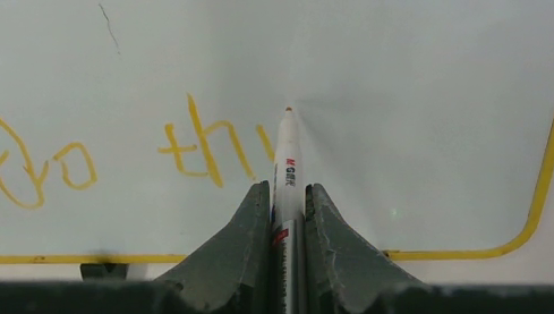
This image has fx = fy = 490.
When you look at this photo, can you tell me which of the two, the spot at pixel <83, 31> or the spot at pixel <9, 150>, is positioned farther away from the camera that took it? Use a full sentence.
Seen from the camera, of the spot at pixel <83, 31> and the spot at pixel <9, 150> the further one is the spot at pixel <9, 150>.
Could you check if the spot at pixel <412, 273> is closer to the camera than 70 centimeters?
yes
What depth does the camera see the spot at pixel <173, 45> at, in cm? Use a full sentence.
The distance from the camera to the spot at pixel <173, 45> is 21.2 centimeters.
